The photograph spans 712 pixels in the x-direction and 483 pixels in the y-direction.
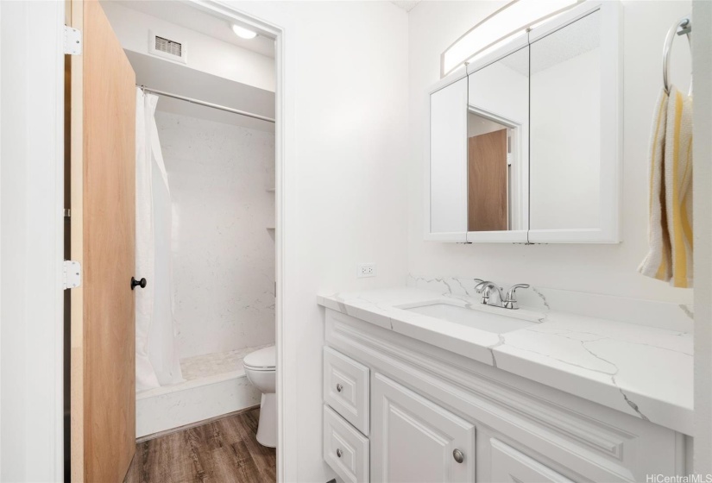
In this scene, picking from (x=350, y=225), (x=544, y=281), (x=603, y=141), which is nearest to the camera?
(x=603, y=141)

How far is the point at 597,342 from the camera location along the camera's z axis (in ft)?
2.67

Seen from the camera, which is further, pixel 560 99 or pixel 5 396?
pixel 560 99

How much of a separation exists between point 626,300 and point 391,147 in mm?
1244

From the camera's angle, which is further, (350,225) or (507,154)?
(350,225)

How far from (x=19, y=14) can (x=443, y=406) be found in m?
1.56

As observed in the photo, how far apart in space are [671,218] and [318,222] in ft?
3.93

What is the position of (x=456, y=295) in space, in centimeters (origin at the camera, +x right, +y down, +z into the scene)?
(50, 27, 155)

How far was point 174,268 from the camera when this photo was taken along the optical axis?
99.3 inches

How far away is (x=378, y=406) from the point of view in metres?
1.15

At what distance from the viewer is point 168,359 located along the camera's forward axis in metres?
2.02

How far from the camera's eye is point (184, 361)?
8.09 feet

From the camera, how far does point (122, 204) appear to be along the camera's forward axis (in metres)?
1.45

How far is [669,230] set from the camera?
0.60m

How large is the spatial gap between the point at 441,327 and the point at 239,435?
5.30 feet

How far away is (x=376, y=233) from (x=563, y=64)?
3.42 feet

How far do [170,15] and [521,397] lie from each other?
2429mm

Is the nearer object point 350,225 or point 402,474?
point 402,474

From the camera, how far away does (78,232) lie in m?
1.04

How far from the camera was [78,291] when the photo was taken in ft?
3.37

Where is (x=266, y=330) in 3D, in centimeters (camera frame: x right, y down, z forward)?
(-83, 83, 290)

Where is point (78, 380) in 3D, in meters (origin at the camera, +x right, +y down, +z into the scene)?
(-0.91, 0.46, 1.03)

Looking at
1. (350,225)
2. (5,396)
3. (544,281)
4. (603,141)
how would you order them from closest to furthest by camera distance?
(5,396) → (603,141) → (544,281) → (350,225)
